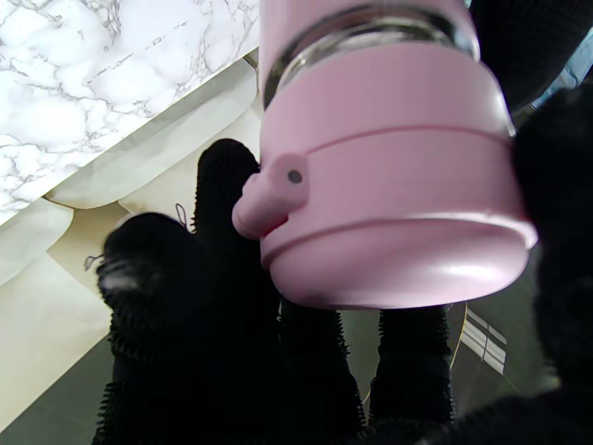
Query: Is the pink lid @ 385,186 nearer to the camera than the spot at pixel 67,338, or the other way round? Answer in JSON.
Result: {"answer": "pink lid @ 385,186"}
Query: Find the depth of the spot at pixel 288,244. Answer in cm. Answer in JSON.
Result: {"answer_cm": 8}
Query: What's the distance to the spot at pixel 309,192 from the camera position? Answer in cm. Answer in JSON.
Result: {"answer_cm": 8}
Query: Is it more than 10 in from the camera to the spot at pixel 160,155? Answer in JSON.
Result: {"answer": true}
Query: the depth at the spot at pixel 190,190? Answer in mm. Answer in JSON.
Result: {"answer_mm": 630}
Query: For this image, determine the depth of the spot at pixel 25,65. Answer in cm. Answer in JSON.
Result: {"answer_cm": 26}
